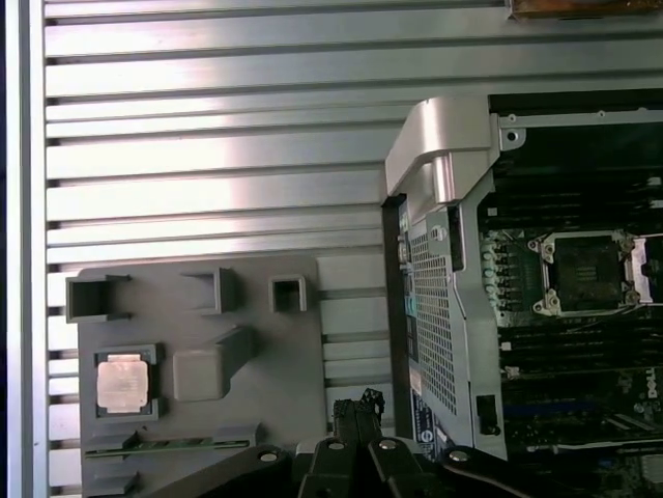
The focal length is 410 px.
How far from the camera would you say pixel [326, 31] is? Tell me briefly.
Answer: From the lens, pixel [326, 31] is about 40 cm away.
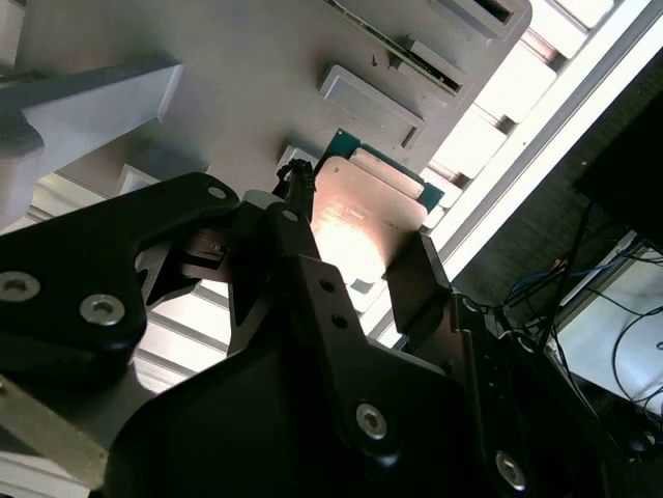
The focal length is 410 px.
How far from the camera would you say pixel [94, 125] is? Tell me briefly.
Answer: From the lens, pixel [94, 125] is about 15 cm away.
